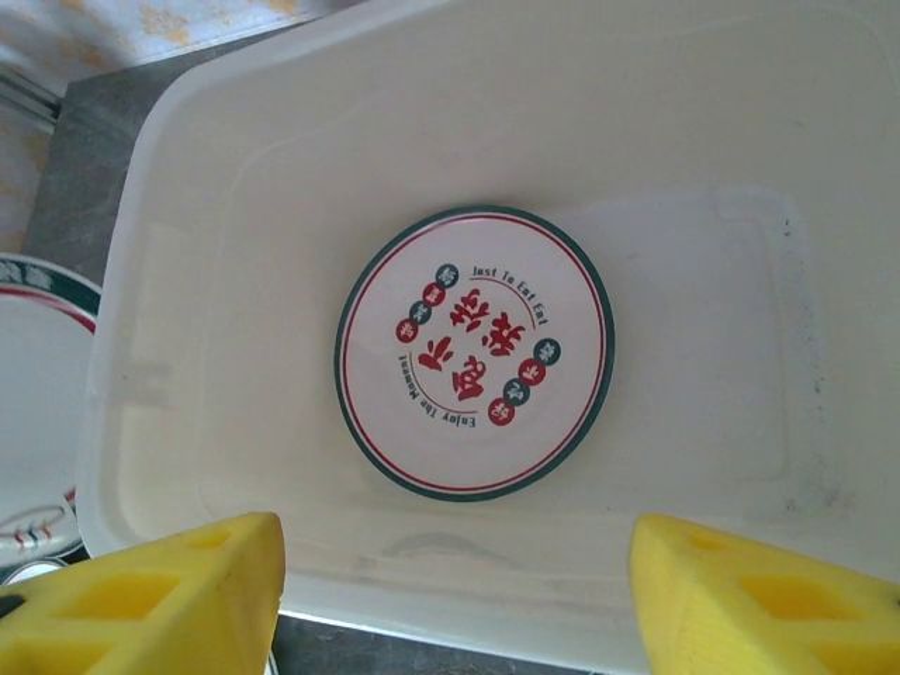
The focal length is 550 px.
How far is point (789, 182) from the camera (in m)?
0.297
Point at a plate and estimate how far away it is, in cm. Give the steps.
Location: (473, 352)
Endpoints: (474, 208), (474, 499)
Apparent size = 499 - 208 = 291 px
Actual size ≈ 17.7 cm
Distance = focal length * actual size / apparent size = 550 * 17.7 / 291 = 33.5 cm
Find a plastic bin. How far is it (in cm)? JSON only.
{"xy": [710, 141], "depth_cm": 28.0}
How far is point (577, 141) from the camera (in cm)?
29.1
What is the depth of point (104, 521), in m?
0.223
